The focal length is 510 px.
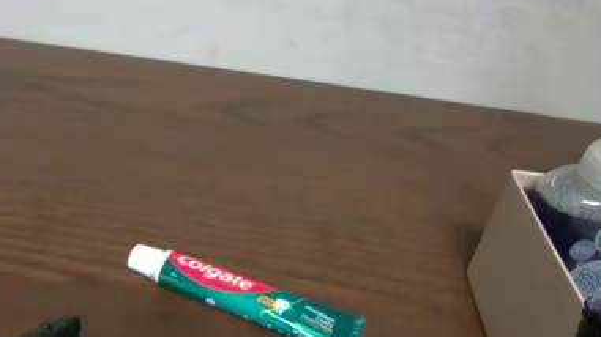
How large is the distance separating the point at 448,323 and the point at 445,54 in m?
0.365

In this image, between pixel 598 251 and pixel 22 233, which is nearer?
pixel 598 251

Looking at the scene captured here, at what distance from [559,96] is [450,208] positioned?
0.305m

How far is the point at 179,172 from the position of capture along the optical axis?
1.383 feet

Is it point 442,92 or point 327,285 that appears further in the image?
point 442,92

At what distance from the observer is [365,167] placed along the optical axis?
0.472 metres

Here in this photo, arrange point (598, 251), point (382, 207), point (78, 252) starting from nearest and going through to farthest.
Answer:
point (598, 251) → point (78, 252) → point (382, 207)

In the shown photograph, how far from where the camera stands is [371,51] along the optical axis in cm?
59.4

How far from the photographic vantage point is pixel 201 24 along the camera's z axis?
57.2 centimetres

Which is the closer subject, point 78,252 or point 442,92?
point 78,252

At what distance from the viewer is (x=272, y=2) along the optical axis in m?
0.559

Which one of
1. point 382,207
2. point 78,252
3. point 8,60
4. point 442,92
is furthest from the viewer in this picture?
point 442,92

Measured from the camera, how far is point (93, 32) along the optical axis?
22.66 inches

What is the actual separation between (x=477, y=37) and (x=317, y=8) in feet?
0.621

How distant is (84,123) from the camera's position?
1.512ft

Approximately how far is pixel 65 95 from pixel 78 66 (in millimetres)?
68

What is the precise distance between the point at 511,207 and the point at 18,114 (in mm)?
411

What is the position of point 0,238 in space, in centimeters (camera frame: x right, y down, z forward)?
(-19.1, 4.5, 33.2)

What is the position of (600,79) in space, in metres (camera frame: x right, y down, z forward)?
(0.374, -0.111, 0.619)

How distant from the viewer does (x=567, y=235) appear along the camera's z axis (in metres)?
0.288

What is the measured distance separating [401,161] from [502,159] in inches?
4.64

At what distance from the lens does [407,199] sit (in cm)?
43.8

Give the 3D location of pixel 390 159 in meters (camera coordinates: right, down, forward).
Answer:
(0.087, -0.009, 0.490)
